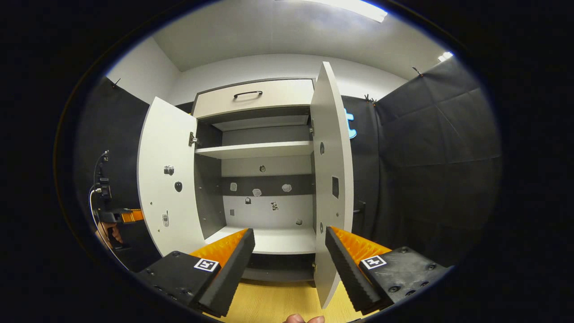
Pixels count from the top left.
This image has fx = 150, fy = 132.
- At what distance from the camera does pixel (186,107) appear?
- ~86.1 centimetres
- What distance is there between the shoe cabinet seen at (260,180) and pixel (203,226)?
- ~38.5 centimetres
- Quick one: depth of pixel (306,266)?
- ~54.9 centimetres
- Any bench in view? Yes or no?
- No
